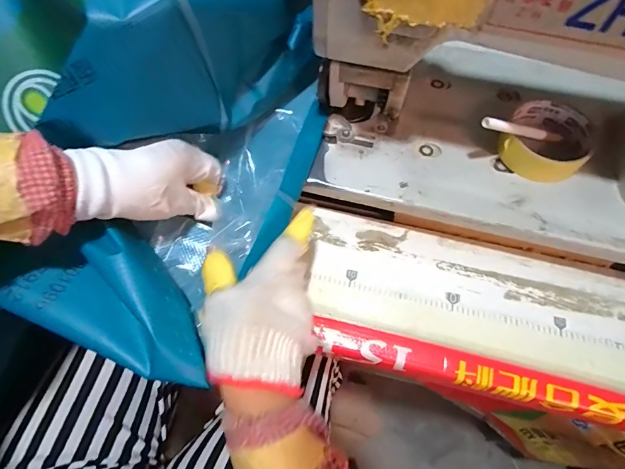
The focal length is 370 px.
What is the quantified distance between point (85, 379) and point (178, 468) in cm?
14.4

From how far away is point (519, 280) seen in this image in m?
0.37

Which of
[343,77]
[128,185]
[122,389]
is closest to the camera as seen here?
[128,185]

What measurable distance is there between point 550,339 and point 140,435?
0.45m

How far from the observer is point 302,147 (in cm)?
36.6

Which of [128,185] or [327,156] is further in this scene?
[327,156]

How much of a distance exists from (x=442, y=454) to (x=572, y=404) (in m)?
0.78

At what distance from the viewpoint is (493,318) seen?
1.156 ft

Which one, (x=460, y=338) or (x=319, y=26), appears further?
(x=460, y=338)

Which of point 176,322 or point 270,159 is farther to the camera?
point 270,159

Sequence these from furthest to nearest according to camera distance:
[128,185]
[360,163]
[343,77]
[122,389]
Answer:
[122,389], [360,163], [343,77], [128,185]

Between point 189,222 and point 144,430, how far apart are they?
27.0 centimetres

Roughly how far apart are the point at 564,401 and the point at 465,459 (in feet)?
2.60

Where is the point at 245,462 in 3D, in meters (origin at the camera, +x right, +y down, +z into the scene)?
(-0.041, 0.140, 0.226)

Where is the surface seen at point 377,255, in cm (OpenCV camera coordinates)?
(6.7, 2.2, 37.9)

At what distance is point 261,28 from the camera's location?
319 millimetres

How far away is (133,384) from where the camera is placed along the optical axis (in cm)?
43.5

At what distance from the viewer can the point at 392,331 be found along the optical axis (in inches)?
13.46

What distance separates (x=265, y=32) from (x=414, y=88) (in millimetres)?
181

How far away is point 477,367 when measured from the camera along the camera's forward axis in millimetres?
328

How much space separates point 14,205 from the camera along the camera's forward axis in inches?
8.67

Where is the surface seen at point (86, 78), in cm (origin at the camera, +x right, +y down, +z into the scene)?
(-14.8, -10.2, 24.1)

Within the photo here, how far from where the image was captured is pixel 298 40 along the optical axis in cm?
35.5
